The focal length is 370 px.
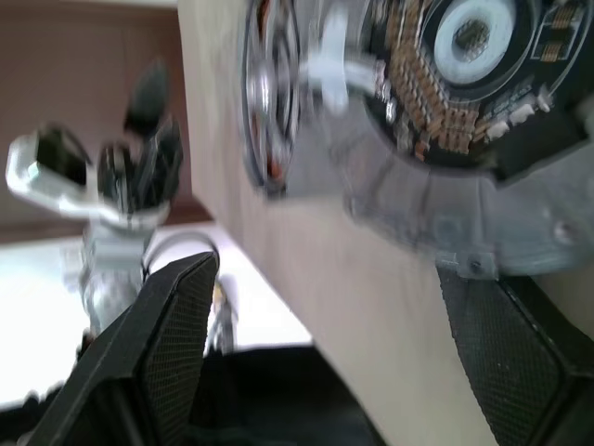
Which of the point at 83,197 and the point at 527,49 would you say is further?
the point at 83,197

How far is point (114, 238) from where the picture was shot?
35.0cm

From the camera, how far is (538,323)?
0.063 meters

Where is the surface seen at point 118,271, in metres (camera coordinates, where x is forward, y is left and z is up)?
(0.367, 0.177, -0.050)

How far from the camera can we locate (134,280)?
38.3cm

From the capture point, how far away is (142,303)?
7.1 cm

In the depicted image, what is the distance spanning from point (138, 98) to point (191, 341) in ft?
0.950

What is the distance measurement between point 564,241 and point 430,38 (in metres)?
0.054

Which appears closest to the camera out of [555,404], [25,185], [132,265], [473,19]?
[555,404]

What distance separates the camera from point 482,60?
0.077 meters

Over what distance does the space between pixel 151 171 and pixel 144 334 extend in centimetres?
22.1

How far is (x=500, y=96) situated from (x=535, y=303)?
4.1cm

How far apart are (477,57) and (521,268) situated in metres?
0.045

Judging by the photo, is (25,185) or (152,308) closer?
(152,308)

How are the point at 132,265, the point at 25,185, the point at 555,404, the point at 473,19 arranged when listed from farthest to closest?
the point at 132,265
the point at 25,185
the point at 473,19
the point at 555,404

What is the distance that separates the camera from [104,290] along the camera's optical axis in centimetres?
36.1

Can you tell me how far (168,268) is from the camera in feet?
0.280

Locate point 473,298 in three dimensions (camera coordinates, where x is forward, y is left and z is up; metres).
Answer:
(0.075, -0.037, -0.016)

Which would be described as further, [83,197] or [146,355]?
[83,197]

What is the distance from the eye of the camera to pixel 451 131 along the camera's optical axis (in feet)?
0.275

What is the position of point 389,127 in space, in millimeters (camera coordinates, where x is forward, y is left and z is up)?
(97, -25, 25)

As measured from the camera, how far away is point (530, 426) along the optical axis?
0.203 feet
